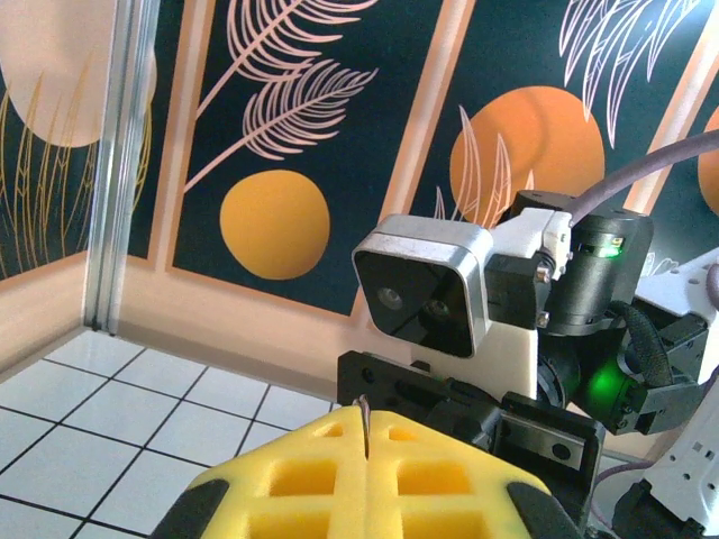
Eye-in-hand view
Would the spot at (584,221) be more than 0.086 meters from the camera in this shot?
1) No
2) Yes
2) Yes
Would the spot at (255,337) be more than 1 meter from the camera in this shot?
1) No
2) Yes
1) No
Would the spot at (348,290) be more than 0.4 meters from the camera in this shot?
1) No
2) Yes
2) Yes
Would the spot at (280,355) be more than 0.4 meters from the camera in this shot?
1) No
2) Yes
2) Yes
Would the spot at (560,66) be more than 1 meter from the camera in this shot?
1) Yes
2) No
2) No
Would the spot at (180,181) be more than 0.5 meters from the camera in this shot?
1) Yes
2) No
1) Yes
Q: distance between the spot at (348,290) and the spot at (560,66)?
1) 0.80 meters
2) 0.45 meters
2) 0.45 meters
